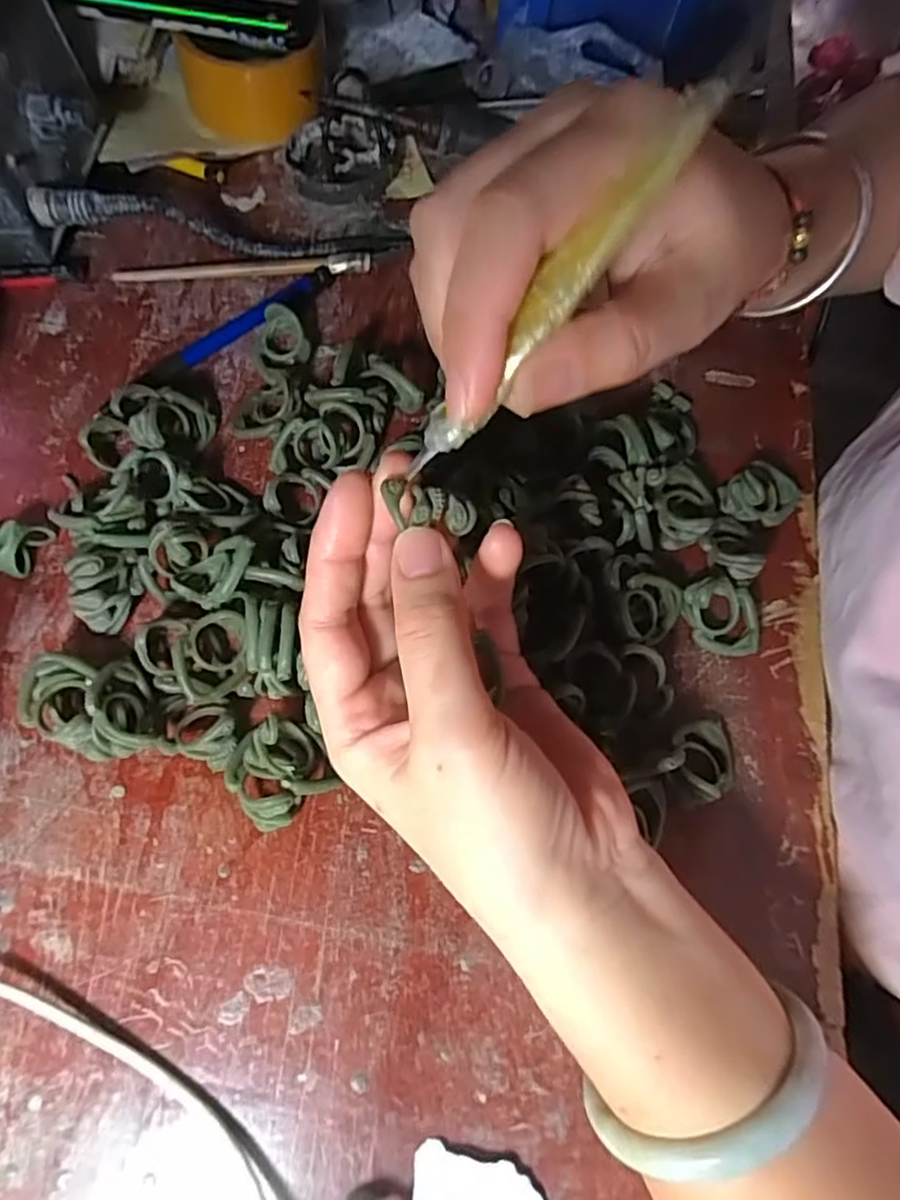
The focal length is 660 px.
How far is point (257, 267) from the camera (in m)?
0.366
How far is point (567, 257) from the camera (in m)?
0.162
